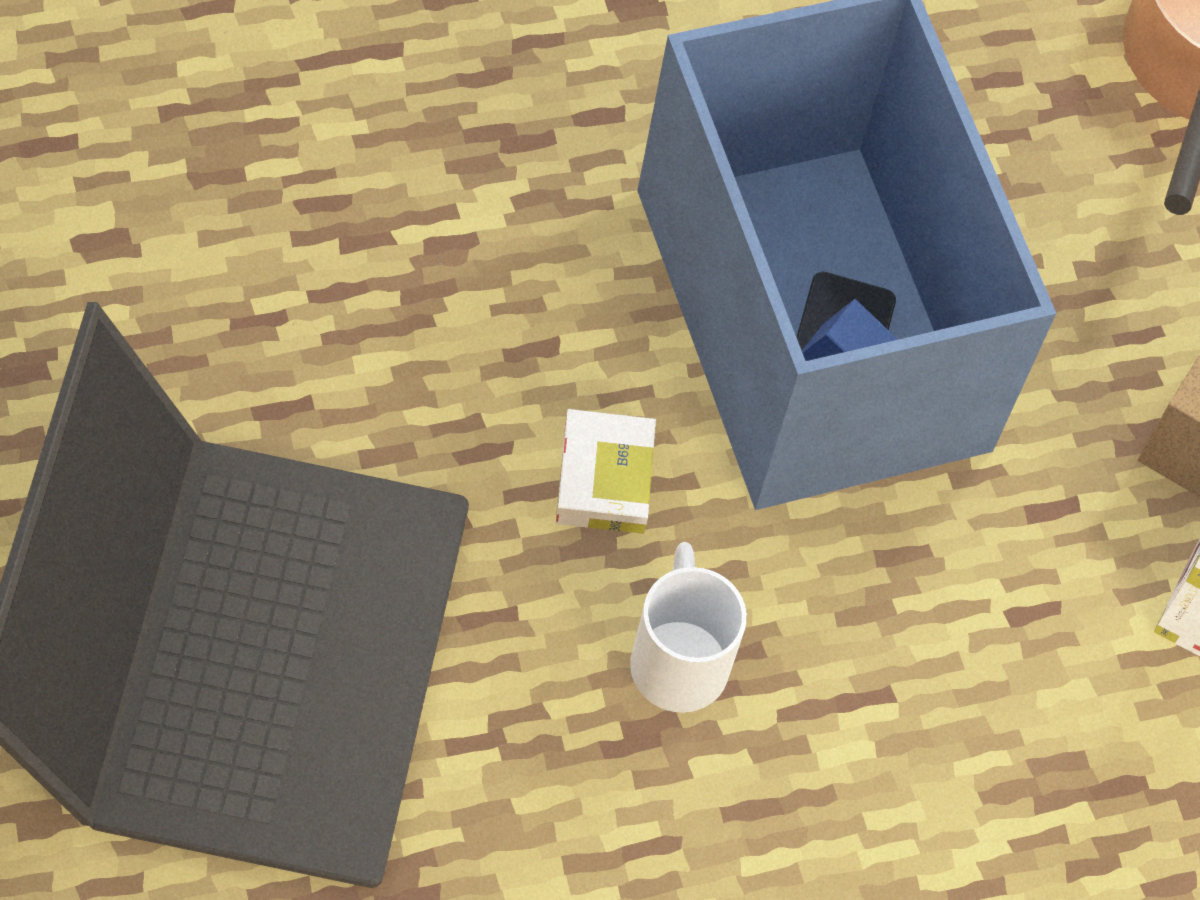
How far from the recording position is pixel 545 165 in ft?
8.057

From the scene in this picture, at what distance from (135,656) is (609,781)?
1.181ft

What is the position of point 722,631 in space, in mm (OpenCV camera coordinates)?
(92, 136, 2250)

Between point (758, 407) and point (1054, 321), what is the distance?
316 millimetres

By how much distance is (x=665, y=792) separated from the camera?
7.269 feet

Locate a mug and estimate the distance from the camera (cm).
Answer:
(687, 636), 227.0 cm

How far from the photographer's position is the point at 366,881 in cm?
215.1

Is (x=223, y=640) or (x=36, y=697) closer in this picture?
(x=36, y=697)

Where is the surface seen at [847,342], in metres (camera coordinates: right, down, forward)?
(0.190, -0.083, 2.312)

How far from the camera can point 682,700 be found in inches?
87.62

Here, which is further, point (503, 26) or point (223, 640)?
point (503, 26)

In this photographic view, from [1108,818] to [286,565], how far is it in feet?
2.107

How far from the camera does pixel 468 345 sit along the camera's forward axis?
2.372 metres

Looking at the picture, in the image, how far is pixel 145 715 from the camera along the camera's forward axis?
2.191 meters

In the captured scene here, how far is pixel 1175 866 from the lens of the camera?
222.7 cm

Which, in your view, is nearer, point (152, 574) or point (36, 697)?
point (36, 697)

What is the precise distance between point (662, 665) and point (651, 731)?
0.075m

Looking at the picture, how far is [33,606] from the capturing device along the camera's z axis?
81.21 inches
